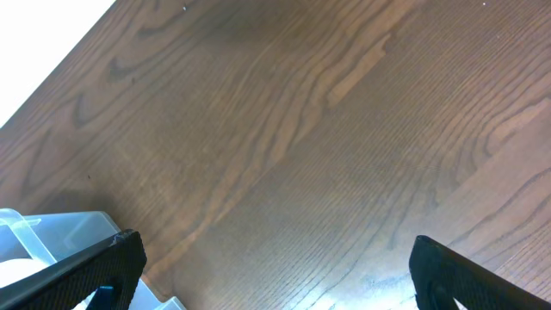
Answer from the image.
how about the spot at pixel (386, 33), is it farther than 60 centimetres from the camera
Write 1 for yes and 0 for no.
0

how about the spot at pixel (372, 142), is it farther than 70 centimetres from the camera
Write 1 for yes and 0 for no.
0

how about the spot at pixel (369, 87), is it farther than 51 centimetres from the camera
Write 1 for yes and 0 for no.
0

